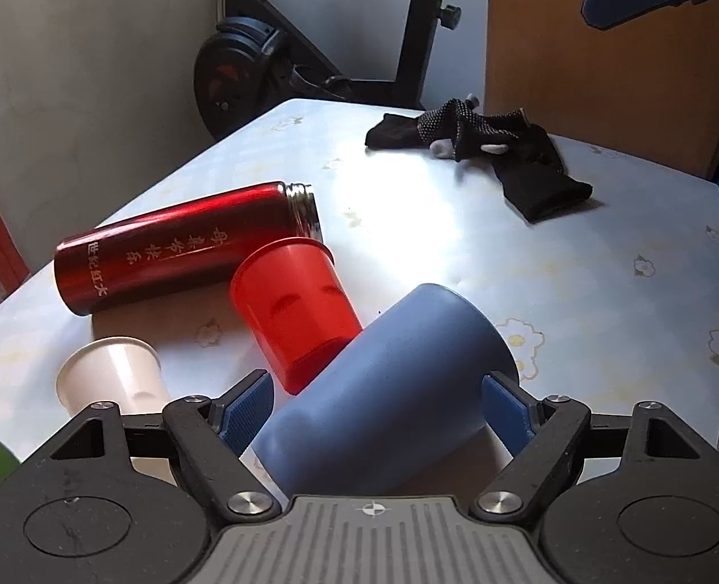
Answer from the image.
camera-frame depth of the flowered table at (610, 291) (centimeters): 24.7
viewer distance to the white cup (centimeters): 17.4
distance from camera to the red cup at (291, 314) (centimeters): 20.4
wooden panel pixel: (610, 81)
